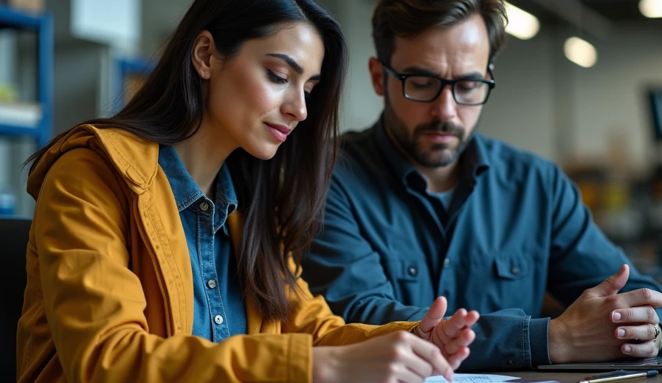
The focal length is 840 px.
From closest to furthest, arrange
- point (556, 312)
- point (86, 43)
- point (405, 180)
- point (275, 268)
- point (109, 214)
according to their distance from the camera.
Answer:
point (109, 214) → point (275, 268) → point (405, 180) → point (556, 312) → point (86, 43)

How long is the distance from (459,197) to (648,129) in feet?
34.3

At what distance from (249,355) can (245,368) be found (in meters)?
0.02

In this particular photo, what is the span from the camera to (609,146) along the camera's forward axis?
37.1 ft

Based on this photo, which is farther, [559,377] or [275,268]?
[275,268]

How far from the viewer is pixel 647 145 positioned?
1162cm

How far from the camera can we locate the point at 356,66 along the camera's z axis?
956 centimetres

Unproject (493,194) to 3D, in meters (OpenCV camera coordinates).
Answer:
(0.39, 0.01, 2.02)

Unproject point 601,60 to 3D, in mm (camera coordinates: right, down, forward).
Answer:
(3910, -1881, 12086)

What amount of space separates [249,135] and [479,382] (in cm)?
57

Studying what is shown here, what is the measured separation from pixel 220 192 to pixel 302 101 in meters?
0.25

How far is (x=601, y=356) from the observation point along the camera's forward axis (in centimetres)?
145

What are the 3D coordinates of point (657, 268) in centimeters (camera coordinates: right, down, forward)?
(164, 38, 420)

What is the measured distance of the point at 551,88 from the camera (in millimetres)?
12462

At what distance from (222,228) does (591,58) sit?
11.2 m

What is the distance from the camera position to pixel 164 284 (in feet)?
4.08

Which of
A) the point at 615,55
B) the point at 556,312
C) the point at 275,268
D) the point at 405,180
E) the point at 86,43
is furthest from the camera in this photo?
the point at 615,55

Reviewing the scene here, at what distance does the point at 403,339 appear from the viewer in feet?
3.43

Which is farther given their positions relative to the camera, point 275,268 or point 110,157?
point 275,268

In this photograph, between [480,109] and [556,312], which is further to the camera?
[556,312]

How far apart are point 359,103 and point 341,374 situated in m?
8.43

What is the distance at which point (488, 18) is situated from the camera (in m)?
2.05

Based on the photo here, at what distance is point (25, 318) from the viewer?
127cm
